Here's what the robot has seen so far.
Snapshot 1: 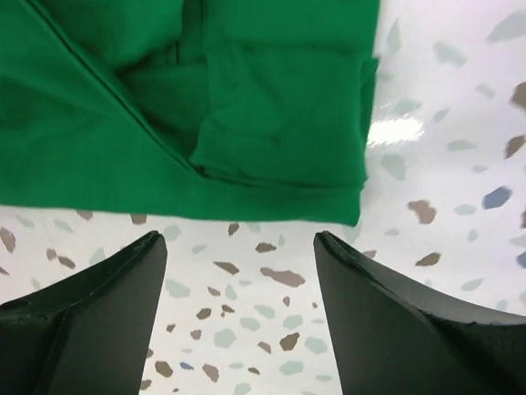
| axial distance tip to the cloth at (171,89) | 8.6 centimetres |
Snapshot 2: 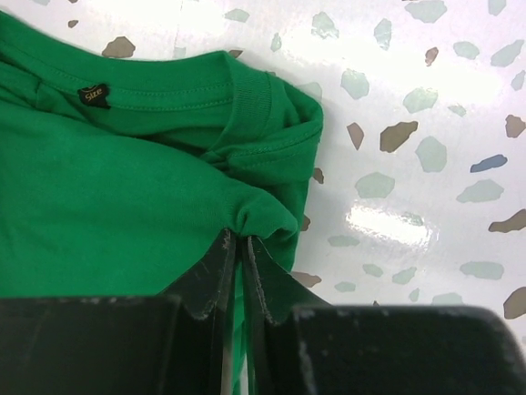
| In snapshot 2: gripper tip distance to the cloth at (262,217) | 1.4 centimetres |
